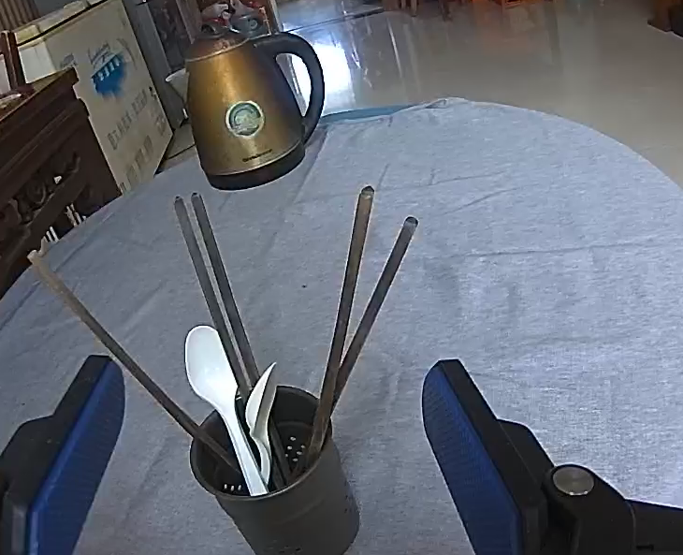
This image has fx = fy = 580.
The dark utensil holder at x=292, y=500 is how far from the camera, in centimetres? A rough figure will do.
In camera coordinates, the dark utensil holder at x=292, y=500 has a depth of 28 centimetres.
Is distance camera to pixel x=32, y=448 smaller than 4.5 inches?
Yes
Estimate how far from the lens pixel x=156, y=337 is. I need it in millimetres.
In camera coordinates, pixel x=156, y=337 has a depth of 567 millimetres.
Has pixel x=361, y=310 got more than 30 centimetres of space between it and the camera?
Yes
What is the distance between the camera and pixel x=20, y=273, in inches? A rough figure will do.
Seen from the camera, pixel x=20, y=273 lies at a depth of 31 inches.
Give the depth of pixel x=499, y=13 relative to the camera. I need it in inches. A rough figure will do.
Looking through the camera, pixel x=499, y=13 is about 139 inches away.
